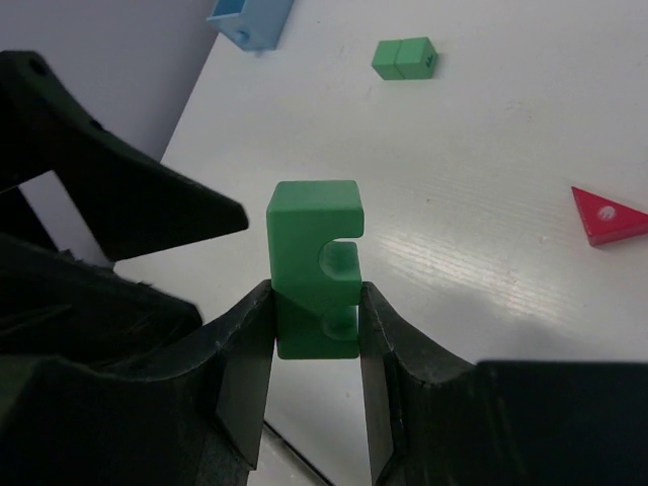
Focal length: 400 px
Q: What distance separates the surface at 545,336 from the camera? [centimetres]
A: 30.2 centimetres or so.
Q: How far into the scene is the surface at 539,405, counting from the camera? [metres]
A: Roughly 0.032 metres from the viewpoint.
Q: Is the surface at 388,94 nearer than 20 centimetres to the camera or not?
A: No.
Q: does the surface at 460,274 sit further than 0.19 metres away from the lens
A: Yes.
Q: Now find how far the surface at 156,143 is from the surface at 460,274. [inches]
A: Best guess: 23.9 inches.
